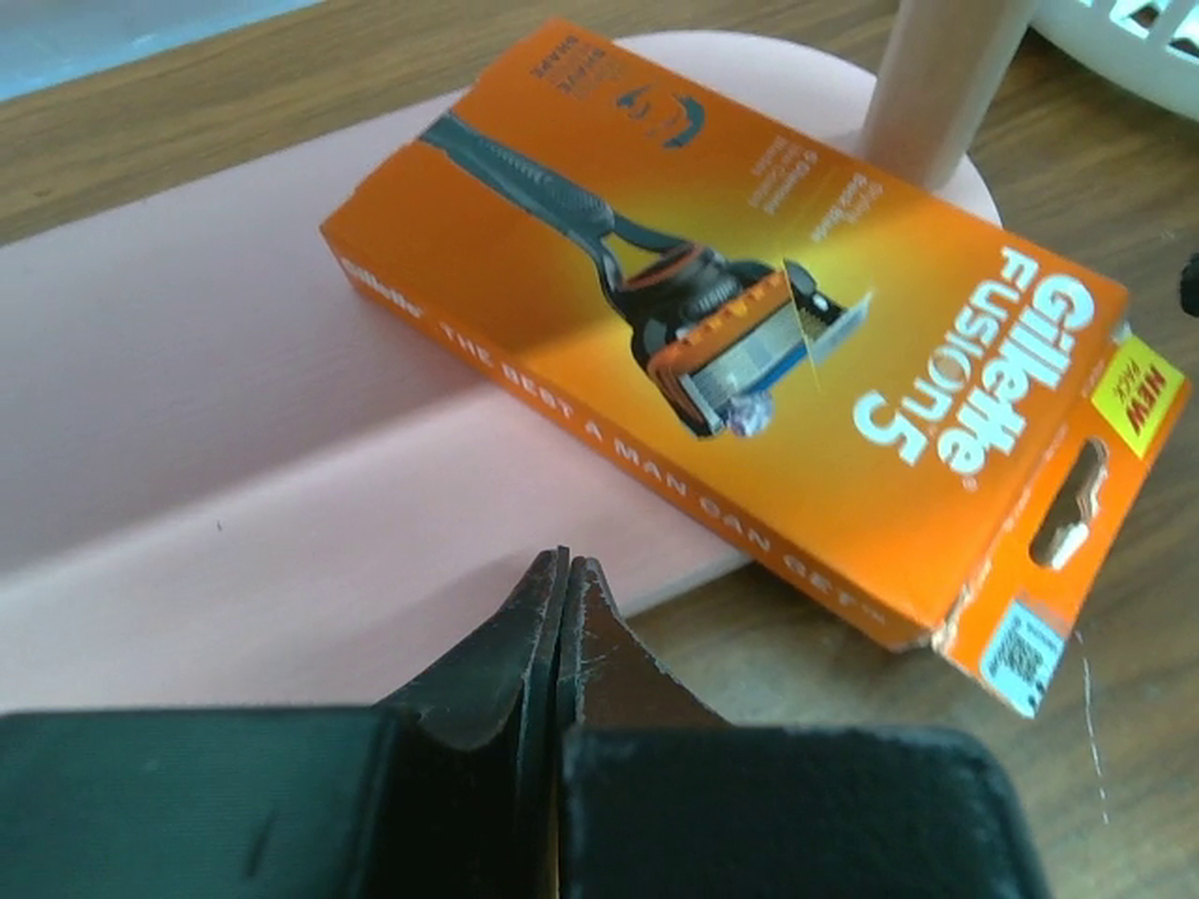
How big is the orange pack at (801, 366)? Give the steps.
Physical size ≈ 20.2 cm
Endpoints: (385, 161), (1119, 523)
Apparent size = √((1119 - 385)² + (523 - 161)²) = 818 px
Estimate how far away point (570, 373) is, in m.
0.17
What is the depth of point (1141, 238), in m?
0.24
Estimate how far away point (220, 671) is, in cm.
16.8
